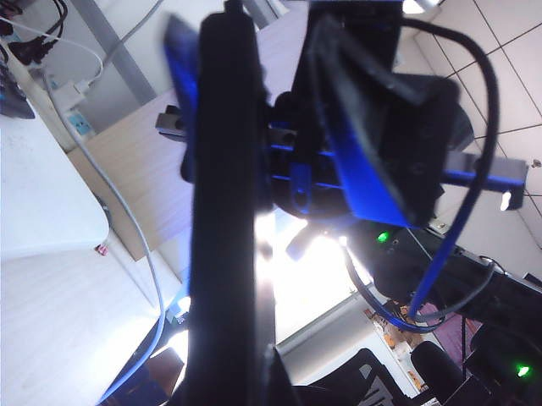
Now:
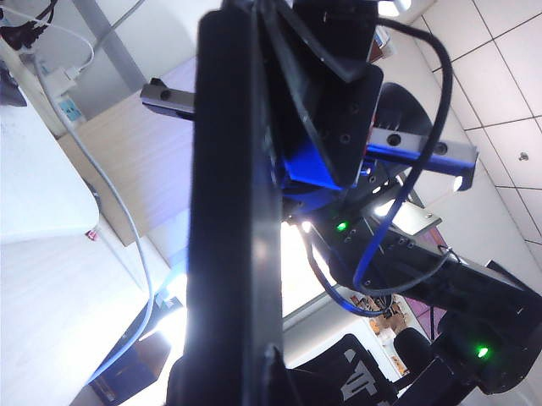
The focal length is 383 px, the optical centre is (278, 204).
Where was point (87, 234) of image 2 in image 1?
[97, 249]
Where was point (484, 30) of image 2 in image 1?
[491, 37]
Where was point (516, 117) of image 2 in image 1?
[529, 123]
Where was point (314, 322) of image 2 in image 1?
[327, 336]
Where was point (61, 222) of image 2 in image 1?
[70, 237]
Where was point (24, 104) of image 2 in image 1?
[33, 116]
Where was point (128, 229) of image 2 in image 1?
[138, 243]
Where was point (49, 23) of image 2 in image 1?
[59, 37]
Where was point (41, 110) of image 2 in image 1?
[50, 123]
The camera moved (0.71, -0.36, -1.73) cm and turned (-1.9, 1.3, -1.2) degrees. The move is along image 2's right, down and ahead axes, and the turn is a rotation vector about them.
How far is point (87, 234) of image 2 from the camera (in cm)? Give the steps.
In image 1: (97, 249)
Lens distortion: small
With the camera's turn undone = (97, 249) rotated by (1.9, -1.3, 1.2) degrees = (86, 233)
Disparity in x = 86 − 87 = -1 px, too small to triangulate
Depth by eye ≈ 53.3 cm
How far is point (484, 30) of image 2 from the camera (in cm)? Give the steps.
In image 1: (491, 37)
Lens distortion: small
With the camera's turn undone = (491, 37) rotated by (1.9, -1.3, 1.2) degrees = (486, 28)
Disparity in x = 486 − 484 = 2 px, too small to triangulate
Depth by eye ≈ 246.4 cm
